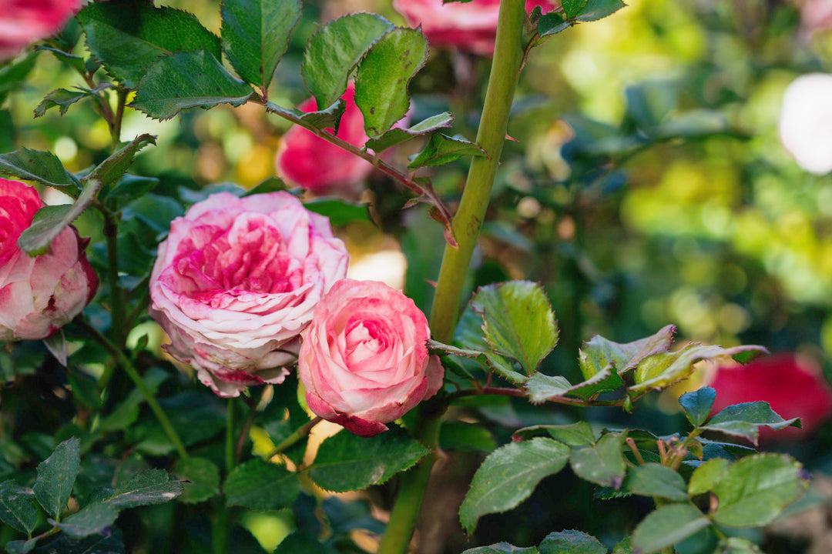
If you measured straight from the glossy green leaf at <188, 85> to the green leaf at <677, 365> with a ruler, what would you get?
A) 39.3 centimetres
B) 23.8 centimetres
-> B)
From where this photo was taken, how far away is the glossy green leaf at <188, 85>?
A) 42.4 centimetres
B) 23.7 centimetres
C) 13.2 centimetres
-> A)
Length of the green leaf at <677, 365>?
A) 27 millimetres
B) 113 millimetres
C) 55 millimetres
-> C)
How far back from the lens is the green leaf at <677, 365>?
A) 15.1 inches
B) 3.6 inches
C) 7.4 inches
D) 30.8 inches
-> A)
